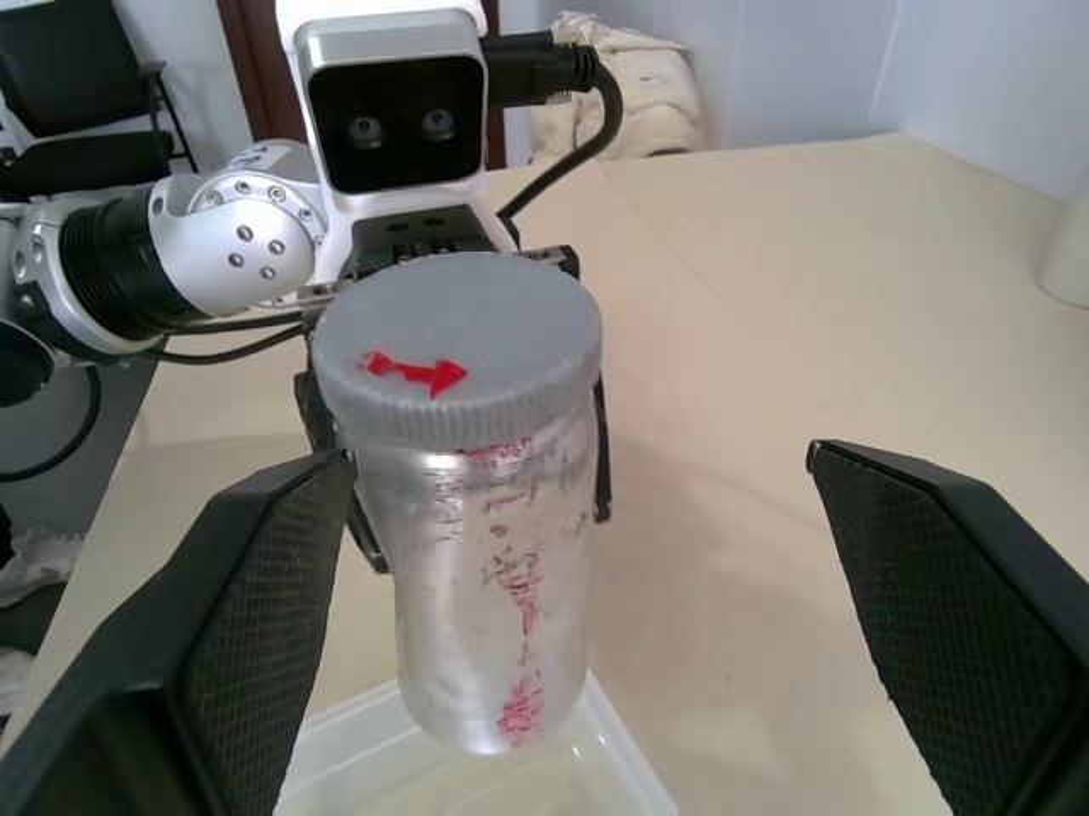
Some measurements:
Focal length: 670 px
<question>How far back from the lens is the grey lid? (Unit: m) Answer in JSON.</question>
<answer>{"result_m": 0.109}</answer>
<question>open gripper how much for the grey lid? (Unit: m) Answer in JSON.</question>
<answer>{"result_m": 0.045}</answer>
